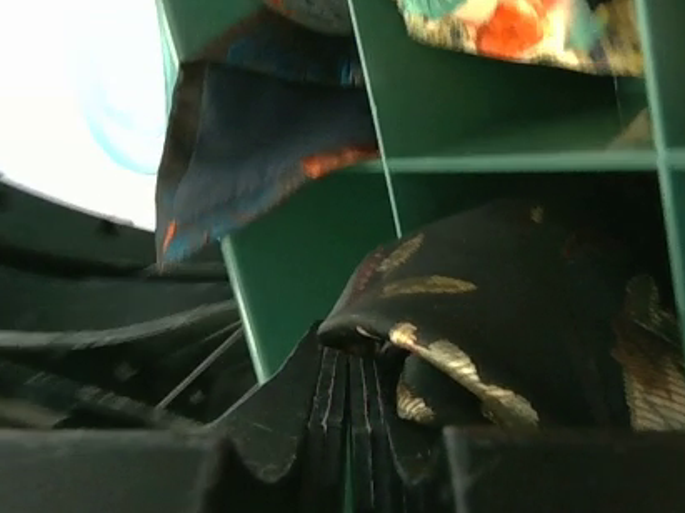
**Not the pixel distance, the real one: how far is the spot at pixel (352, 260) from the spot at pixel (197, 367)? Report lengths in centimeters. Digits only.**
6

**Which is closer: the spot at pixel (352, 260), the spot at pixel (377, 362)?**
spot at pixel (377, 362)

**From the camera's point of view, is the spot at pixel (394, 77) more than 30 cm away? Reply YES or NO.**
NO.

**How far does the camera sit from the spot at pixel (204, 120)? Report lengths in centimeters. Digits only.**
16

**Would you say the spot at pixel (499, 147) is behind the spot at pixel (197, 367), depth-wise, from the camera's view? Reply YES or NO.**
NO.

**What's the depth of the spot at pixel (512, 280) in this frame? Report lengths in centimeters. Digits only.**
10

